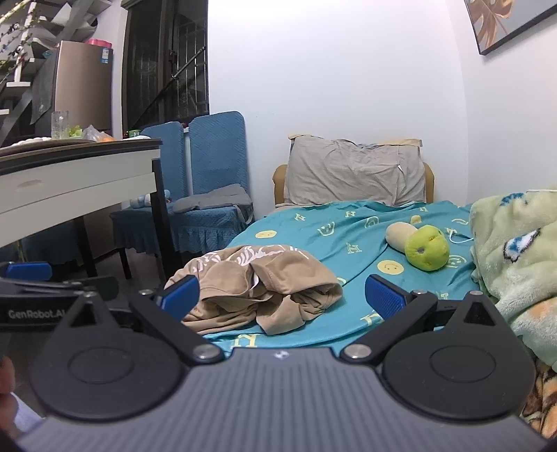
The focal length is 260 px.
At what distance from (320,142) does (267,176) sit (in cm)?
39.2

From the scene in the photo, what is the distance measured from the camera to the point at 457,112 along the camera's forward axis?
3.678 feet

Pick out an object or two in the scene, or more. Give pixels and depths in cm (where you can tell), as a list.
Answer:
- green plush toy (423, 245): 53.4 cm
- pale green blanket (515, 250)

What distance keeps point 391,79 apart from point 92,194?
1433mm

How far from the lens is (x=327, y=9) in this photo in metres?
1.147

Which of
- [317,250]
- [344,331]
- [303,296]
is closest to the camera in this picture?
[344,331]

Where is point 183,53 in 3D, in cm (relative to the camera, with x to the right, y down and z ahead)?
(-72.4, -118.1, 152.0)

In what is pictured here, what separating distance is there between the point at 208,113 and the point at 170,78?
500 mm

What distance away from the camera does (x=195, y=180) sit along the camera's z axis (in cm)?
150.4

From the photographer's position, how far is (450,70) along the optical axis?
1067mm

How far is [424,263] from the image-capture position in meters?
0.531

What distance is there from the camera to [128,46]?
1582 millimetres

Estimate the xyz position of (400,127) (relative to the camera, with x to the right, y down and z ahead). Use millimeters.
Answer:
(620, -466, 1219)

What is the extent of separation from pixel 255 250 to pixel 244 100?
118.9 centimetres

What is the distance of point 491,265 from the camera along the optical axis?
0.320 m

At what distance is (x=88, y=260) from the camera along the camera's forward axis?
120.9cm

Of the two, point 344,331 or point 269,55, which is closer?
point 344,331

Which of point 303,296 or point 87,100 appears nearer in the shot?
point 303,296
